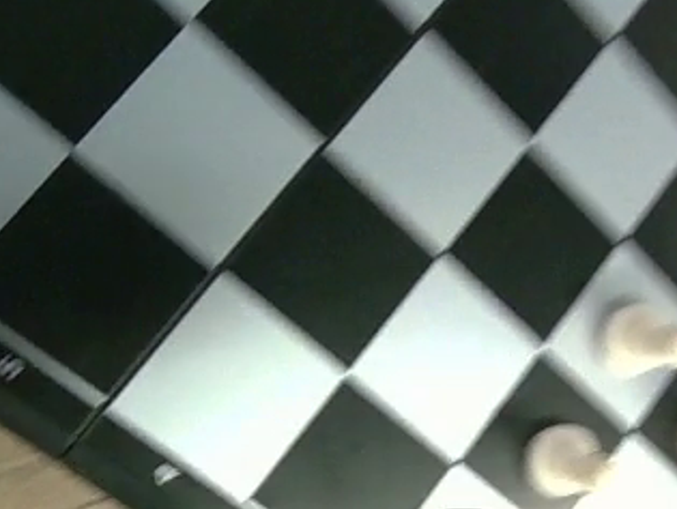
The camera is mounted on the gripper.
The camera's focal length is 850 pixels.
Q: How far off is the surface at (308, 11) from the surface at (430, 303) (centimetres)? Reply in plain English.
A: About 6.2 centimetres.
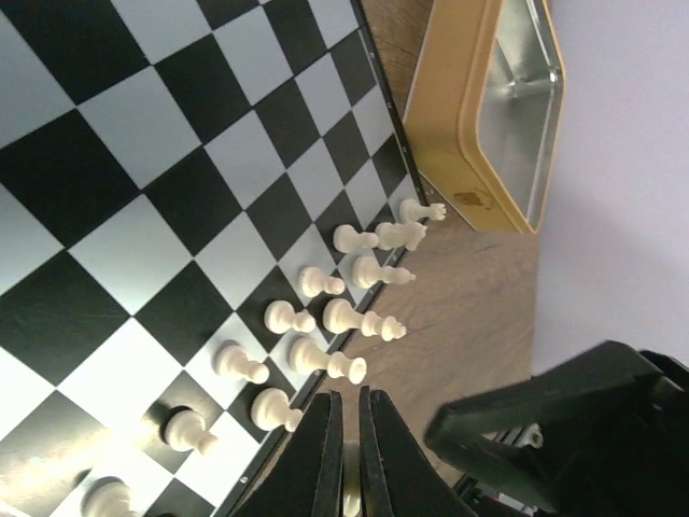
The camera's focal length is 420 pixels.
Q: How far off is the surface at (273, 205) from the surface at (139, 237) (centimetres)? Reply in plain English.
A: About 6.5 centimetres.
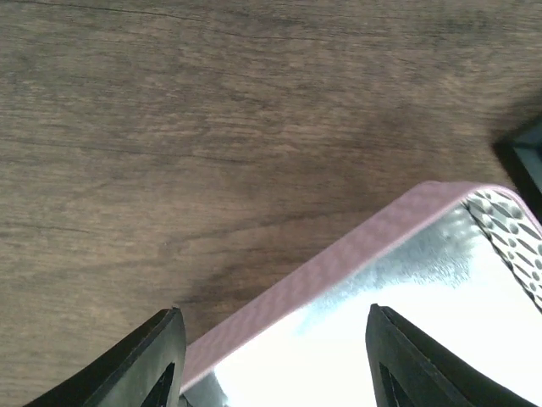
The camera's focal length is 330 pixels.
Q: How far off is the surface at (19, 117) from the surface at (132, 135) (centimetres)? Reply in plain English.
A: About 6.3 centimetres.
